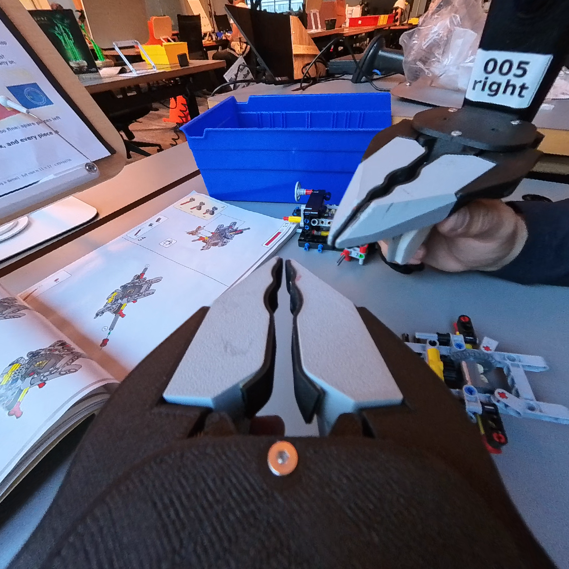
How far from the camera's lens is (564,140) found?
1.171ft

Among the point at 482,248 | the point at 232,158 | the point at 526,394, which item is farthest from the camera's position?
the point at 232,158

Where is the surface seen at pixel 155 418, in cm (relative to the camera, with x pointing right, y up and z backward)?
(-3.1, -3.2, -6.0)

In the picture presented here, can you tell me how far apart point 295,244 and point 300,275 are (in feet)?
0.646

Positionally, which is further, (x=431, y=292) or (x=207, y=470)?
(x=431, y=292)

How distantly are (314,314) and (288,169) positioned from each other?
0.960 ft

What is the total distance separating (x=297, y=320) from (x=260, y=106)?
0.505 metres

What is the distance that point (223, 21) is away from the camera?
4674mm

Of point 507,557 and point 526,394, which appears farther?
point 526,394

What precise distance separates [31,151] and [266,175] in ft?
0.872

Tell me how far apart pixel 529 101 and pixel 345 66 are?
835 millimetres

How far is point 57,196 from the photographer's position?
290mm

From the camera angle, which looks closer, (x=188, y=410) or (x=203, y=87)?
(x=188, y=410)

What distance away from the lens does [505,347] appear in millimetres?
199

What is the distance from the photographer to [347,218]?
126mm

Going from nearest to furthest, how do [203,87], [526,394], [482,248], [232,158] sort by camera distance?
[526,394] < [482,248] < [232,158] < [203,87]

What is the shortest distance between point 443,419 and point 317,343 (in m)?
0.037

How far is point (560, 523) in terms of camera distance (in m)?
0.129

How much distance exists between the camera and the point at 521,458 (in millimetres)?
149

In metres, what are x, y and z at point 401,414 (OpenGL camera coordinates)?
(0.029, -0.032, -0.061)

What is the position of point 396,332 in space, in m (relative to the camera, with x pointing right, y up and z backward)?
(0.096, -0.041, -0.213)

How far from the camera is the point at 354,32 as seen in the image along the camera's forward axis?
10.965ft

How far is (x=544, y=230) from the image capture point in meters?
0.205
